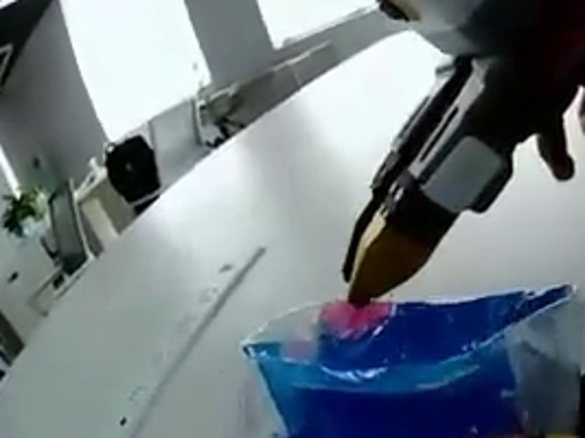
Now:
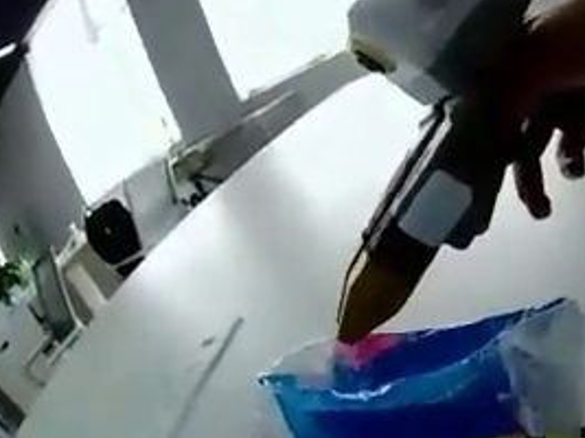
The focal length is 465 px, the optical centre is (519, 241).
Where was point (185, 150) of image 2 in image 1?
[213, 93]
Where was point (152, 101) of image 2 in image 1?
[184, 44]
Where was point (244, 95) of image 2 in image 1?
[278, 43]
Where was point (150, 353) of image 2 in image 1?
[158, 286]
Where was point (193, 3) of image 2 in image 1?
out of view
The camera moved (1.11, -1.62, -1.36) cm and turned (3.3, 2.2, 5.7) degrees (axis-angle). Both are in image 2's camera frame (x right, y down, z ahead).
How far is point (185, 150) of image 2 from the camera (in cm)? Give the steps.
In image 1: (213, 93)
Lens distortion: too large to triangulate
Estimated depth: about 239.8 cm
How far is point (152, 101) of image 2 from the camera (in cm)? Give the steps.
In image 1: (184, 44)
Lens distortion: too large to triangulate
Estimated depth: about 234.6 cm
